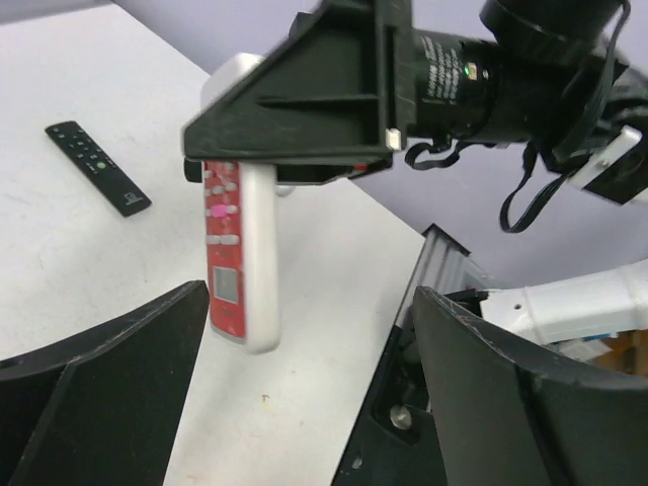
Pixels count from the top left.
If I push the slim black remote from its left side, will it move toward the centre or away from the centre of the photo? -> toward the centre
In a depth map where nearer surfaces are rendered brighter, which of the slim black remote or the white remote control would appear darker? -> the slim black remote
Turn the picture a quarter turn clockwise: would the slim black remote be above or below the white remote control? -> above
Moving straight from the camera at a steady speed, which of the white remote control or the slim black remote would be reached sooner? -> the white remote control
